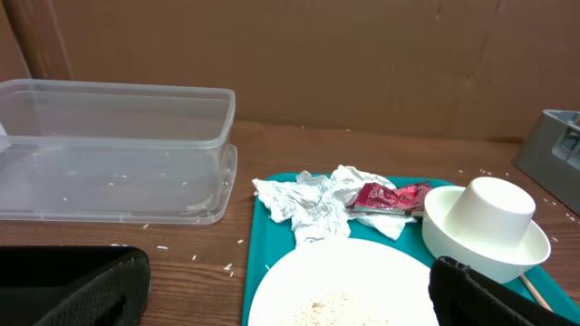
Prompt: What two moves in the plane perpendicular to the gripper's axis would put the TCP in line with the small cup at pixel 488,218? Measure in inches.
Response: Aligning the claw with the small cup at pixel 488,218 in the end effector's frame takes 7.4 inches right and 3.8 inches down.

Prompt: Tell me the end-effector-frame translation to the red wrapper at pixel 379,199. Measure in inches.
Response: The fingertips will meet the red wrapper at pixel 379,199 after a gripper-frame move of 4.1 inches right, 4.6 inches down and 8.7 inches forward.

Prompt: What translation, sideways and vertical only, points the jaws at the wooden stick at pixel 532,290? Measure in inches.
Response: The offset is 9.5 inches right and 6.7 inches down.

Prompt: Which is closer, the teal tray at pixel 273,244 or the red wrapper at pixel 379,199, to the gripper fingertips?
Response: Pretty sure it's the teal tray.

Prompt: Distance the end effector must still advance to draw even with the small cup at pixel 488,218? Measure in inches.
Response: 6.2 inches forward.

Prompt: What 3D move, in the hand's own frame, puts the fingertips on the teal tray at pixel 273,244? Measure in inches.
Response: In the gripper frame, the offset from the fingertips to the teal tray at pixel 273,244 is 0.7 inches left, 5.8 inches down and 7.1 inches forward.

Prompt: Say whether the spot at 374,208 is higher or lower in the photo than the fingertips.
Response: In the photo, the spot at 374,208 appears higher than the fingertips.

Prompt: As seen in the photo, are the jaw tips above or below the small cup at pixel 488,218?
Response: The jaw tips appear below the small cup at pixel 488,218 in the photo.

